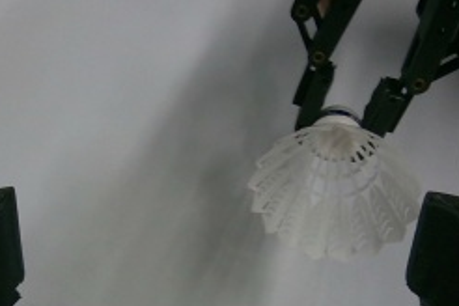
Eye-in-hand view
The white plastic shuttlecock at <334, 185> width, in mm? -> 67
